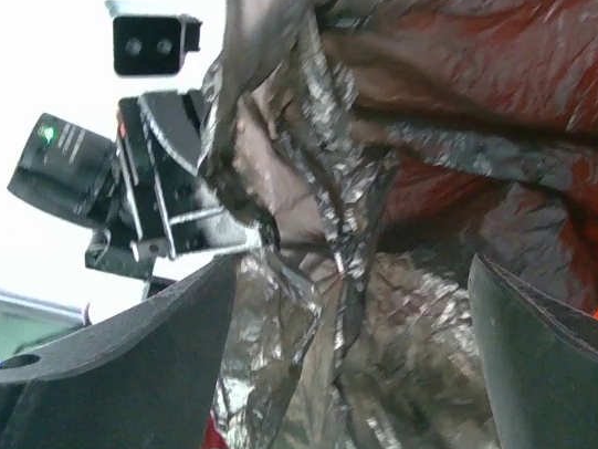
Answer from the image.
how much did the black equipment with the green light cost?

can't tell from the photo

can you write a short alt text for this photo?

Close-up of shiny, wrinkled dark plastic between two gripper fingers, with black robotic equipment in the background.

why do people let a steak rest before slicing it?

Resting helps the meat hold on to its juices, so less runs out when you cut it.

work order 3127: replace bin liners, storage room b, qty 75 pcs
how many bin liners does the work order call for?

The work order calls for 75 pcs.

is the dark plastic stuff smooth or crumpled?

It's crumpled, with lots of creases and folds.

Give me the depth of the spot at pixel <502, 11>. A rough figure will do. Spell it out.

Sixteen centimetres.

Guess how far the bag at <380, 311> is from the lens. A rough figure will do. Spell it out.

Nineteen centimetres.

